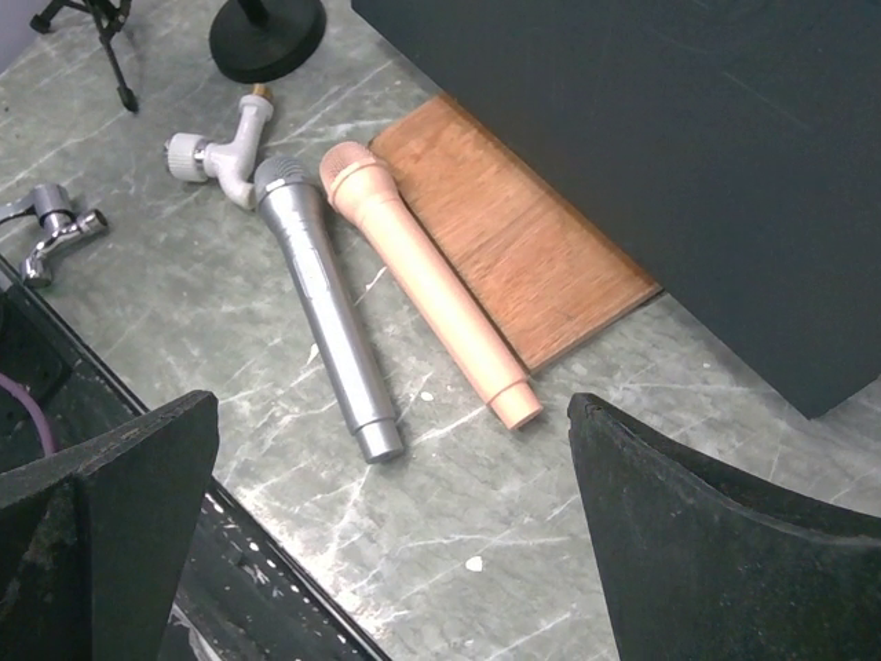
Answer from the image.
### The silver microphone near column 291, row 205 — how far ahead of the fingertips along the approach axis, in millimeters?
252

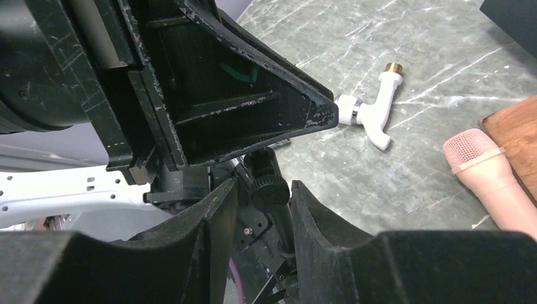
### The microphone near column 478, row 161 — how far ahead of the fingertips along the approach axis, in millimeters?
79

